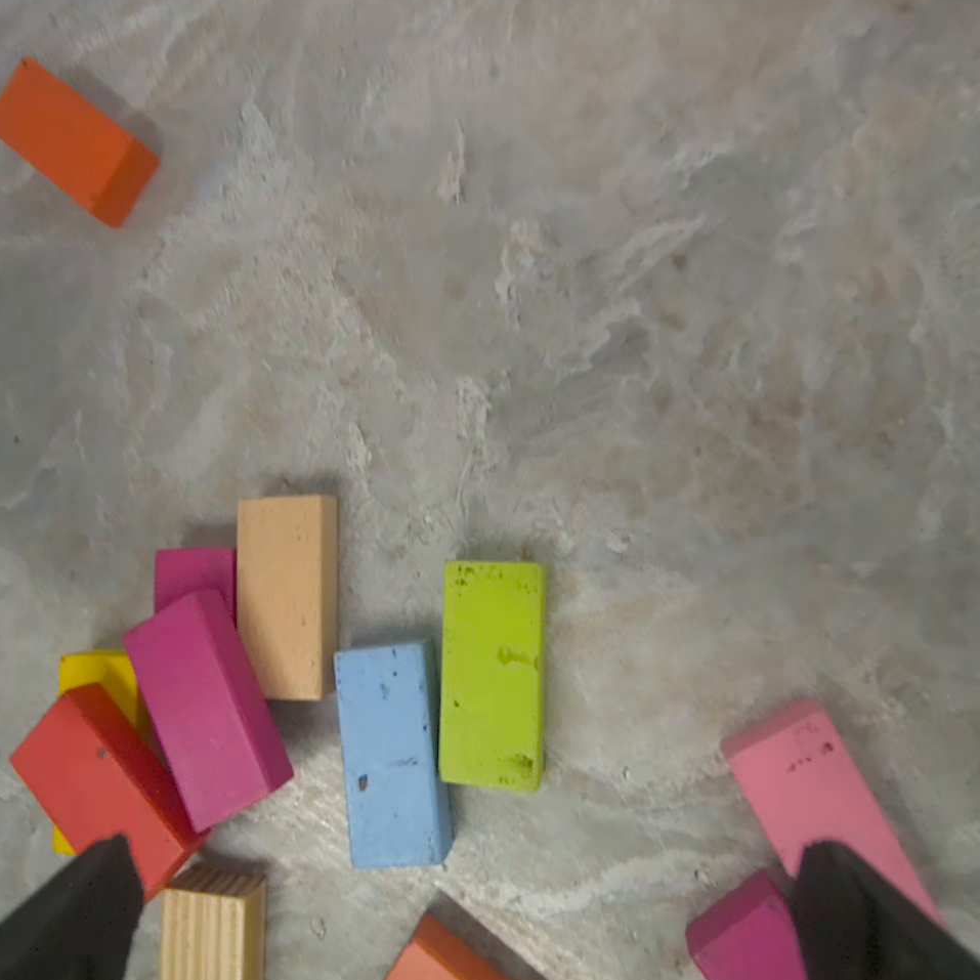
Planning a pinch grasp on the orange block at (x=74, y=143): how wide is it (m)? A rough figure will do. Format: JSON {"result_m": 0.03}
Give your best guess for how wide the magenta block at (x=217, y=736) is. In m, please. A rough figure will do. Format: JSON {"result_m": 0.03}
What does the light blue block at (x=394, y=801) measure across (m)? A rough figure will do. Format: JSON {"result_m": 0.03}
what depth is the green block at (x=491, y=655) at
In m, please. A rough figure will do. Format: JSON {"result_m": 0.21}
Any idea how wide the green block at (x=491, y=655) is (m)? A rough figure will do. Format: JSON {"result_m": 0.03}
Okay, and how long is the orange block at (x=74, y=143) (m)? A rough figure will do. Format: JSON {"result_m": 0.06}
